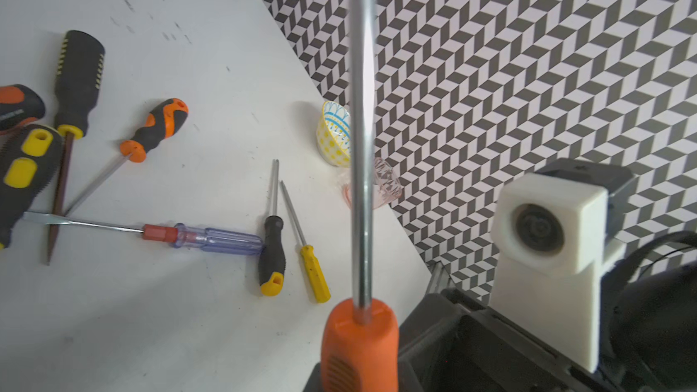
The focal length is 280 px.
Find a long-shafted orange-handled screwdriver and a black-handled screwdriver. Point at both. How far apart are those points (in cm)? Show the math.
Long-shafted orange-handled screwdriver: at (166, 118), depth ~ 26.8 cm
Black-handled screwdriver: at (271, 258), depth ~ 28.7 cm
Difference across the image ~ 16.3 cm
Depth difference = 28.7 - 26.8 = 1.9 cm
Distance = sqrt(difference across the image**2 + depth difference**2) = sqrt(16.3**2 + 1.9**2) = 16.4 cm
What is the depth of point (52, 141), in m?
0.192
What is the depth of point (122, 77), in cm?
27.9
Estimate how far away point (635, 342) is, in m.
0.149
